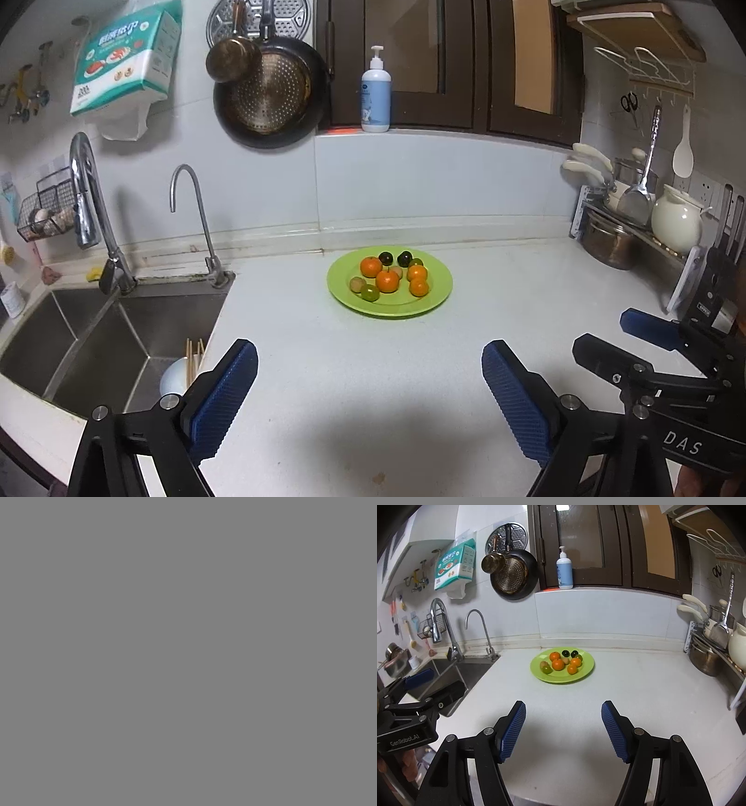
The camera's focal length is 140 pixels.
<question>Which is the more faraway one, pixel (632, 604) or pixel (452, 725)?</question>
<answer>pixel (632, 604)</answer>
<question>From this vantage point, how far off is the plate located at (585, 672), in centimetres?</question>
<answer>43.2</answer>
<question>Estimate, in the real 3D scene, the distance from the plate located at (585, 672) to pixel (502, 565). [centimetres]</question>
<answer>51.1</answer>
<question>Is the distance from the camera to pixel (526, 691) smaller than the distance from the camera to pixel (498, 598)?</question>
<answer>Yes</answer>
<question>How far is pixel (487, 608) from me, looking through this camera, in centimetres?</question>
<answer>58.4</answer>
